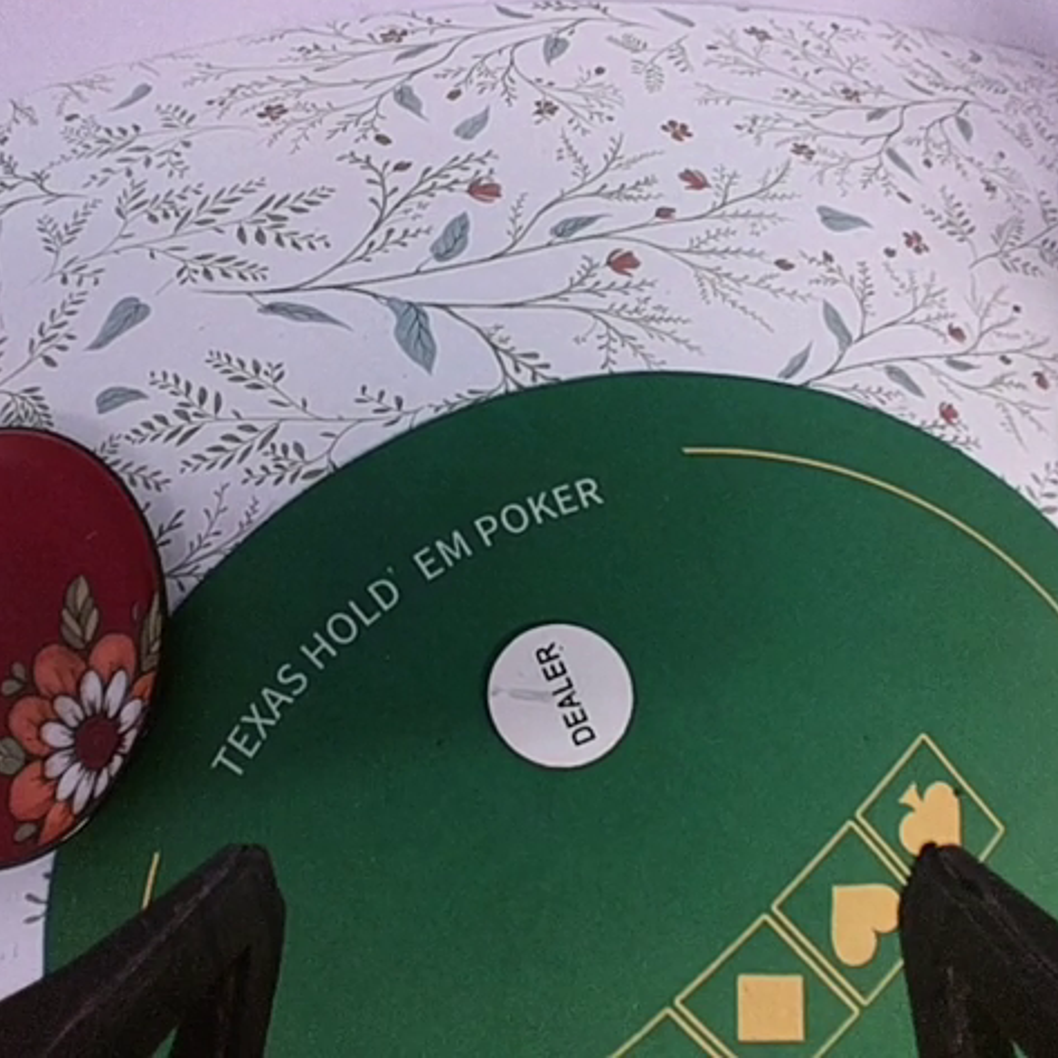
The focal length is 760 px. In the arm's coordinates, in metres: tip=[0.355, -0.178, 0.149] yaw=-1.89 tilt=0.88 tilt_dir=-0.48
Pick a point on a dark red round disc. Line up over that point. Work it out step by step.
Dark red round disc: pixel (21, 575)
Going straight down, the gripper lands at: (509, 857)
Error right in the picture ≈ -0.180 m
Error up in the picture ≈ 0.077 m
Picture right, in the arm's axes = (cos(yaw), sin(yaw)) = (cos(-1.89), sin(-1.89)) = (-0.314, -0.949)
Picture up, in the arm's axes = (-sin(yaw), cos(yaw)) = (0.949, -0.314)
Move = error right * picture right + error up * picture up = -0.180 * (-0.314, -0.949) + 0.077 * (0.949, -0.314) = (0.130, 0.147) m
New position = tip + move = (0.355, -0.178) + (0.130, 0.147) = (0.485, -0.031) m
Length of the move = sqrt(0.130^2 + 0.147^2) = 0.196 m
Lined up before the move (within 0.02 m)? 0.196 >= 0.02, so no
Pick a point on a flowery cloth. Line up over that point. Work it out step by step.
Flowery cloth: pixel (229, 262)
Going straight down, the gripper lands at: (509, 857)
Error right in the picture ≈ -0.131 m
Error up in the picture ≈ 0.224 m
Picture right, in the arm's axes = (cos(yaw), sin(yaw)) = (cos(-1.89), sin(-1.89)) = (-0.314, -0.949)
Picture up, in the arm's axes = (-sin(yaw), cos(yaw)) = (0.949, -0.314)
Move = error right * picture right + error up * picture up = -0.131 * (-0.314, -0.949) + 0.224 * (0.949, -0.314) = (0.254, 0.054) m
New position = tip + move = (0.355, -0.178) + (0.254, 0.054) = (0.609, -0.124) m
Length of the move = sqrt(0.254^2 + 0.054^2) = 0.260 m
Lined up before the move (within 0.02 m)? 0.260 >= 0.02, so no
